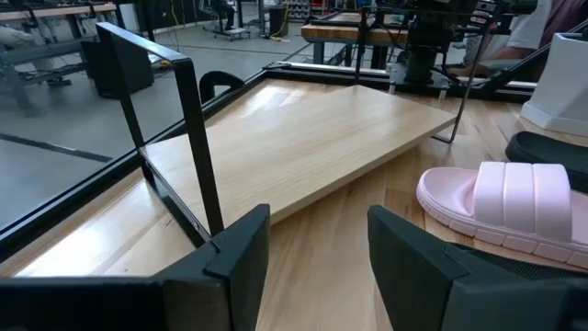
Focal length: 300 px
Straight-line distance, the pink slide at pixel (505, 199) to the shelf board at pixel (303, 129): twenty-four centimetres.
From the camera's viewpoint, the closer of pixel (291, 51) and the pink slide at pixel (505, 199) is the pink slide at pixel (505, 199).
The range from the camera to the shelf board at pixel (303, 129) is forty-one centimetres.
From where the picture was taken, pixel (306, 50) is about five hundred one centimetres away.
